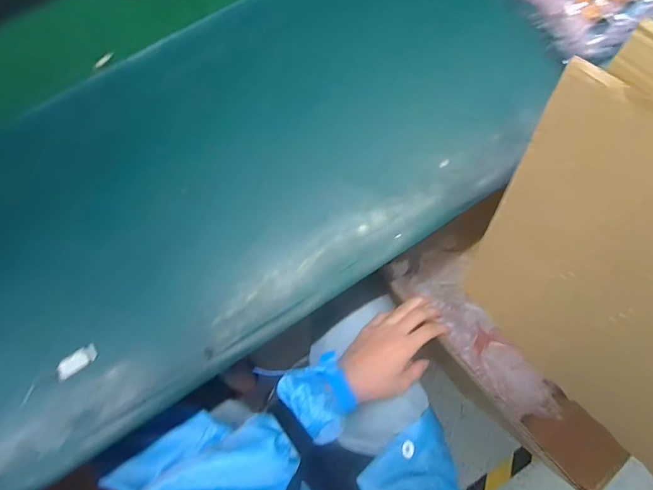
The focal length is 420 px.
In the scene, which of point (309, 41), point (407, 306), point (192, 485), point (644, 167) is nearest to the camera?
point (644, 167)

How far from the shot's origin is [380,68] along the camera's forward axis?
0.51m

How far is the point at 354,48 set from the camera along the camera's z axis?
495 mm

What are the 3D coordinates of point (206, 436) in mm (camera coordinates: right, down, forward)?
(-153, 247, 592)

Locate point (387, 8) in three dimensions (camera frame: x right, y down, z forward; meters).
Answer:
(0.076, -0.290, 0.481)

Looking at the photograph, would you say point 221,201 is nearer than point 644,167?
No

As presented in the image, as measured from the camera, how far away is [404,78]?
524 millimetres

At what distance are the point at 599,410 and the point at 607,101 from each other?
0.31 m

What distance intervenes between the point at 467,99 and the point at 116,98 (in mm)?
431

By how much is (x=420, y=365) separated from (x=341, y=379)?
12.1 cm

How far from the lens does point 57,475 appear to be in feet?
1.44

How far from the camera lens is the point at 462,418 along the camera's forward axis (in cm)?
105.8

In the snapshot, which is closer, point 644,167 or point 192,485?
point 644,167

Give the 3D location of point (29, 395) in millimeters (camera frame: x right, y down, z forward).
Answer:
(-295, 148, 466)

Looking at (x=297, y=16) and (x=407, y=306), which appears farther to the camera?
(x=407, y=306)

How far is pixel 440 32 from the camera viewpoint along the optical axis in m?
0.50

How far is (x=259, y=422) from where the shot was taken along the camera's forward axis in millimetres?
486

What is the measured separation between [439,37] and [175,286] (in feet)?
1.46

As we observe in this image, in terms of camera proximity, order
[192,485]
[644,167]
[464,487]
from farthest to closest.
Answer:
[464,487]
[192,485]
[644,167]

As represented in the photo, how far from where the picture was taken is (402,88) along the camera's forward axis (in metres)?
0.53

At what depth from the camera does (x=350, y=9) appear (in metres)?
0.47

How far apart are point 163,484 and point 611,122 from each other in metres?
0.49

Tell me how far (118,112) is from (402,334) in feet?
1.40
